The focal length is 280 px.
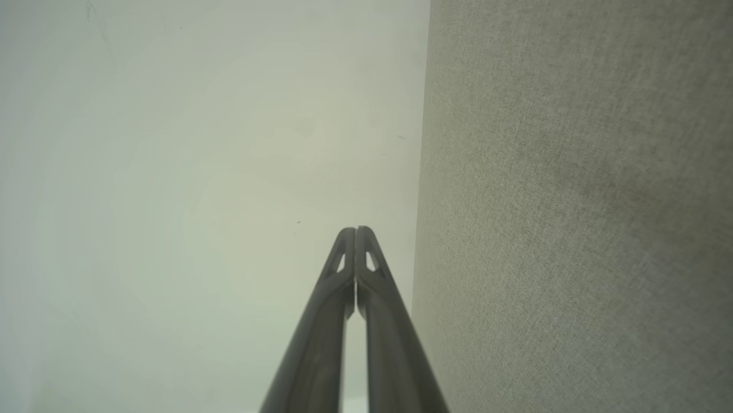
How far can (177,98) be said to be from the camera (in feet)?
1.000

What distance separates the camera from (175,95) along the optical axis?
30.4cm

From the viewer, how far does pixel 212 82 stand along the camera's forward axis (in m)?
0.306
